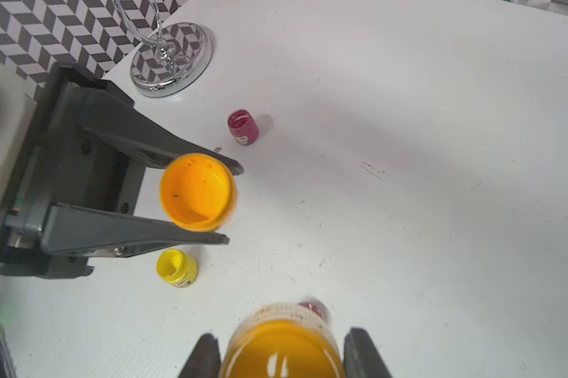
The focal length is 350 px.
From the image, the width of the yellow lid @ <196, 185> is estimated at 0.033m.
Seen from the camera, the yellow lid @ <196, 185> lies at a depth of 0.155m.
